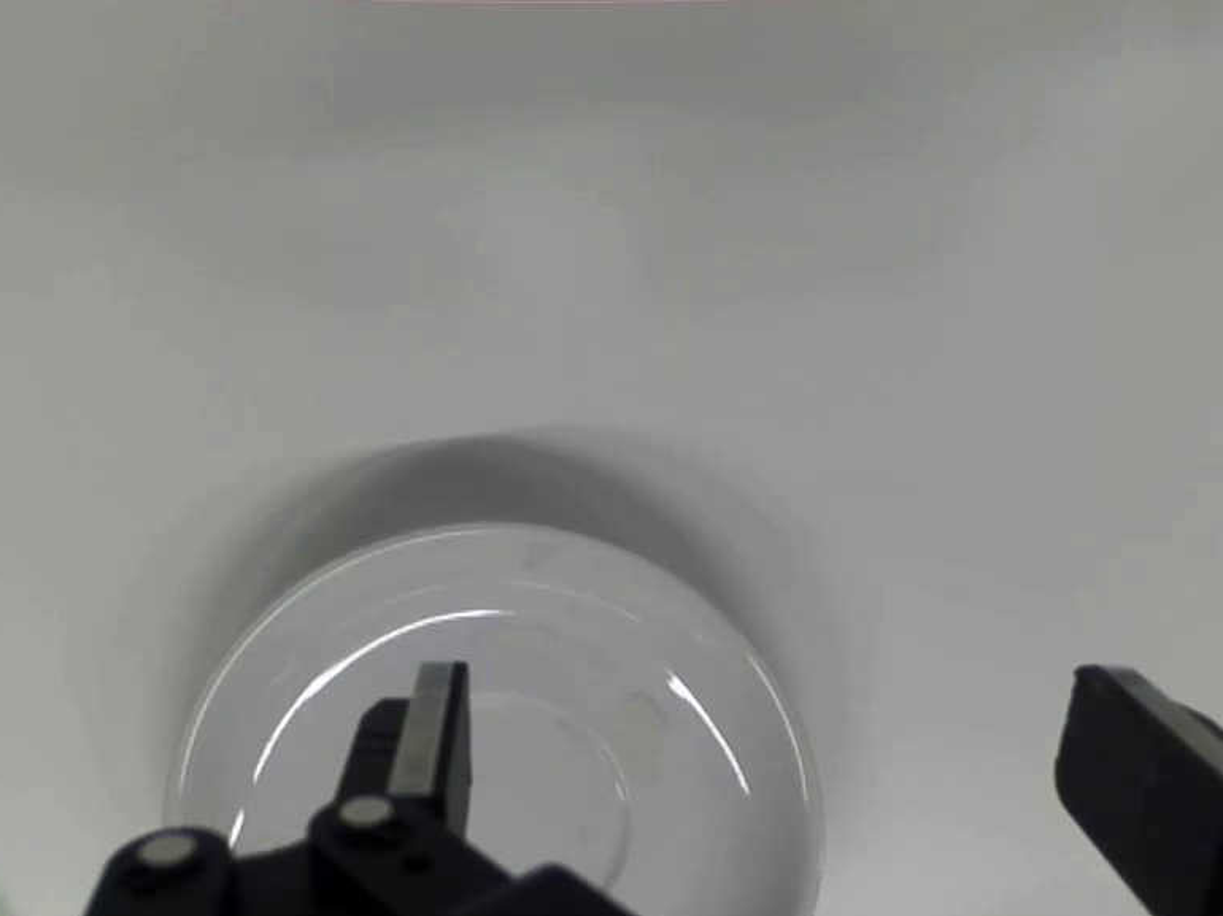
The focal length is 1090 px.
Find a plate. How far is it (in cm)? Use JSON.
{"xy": [644, 783], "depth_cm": 25.6}
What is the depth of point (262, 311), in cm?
23.8
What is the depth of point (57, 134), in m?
0.23
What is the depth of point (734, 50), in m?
0.23
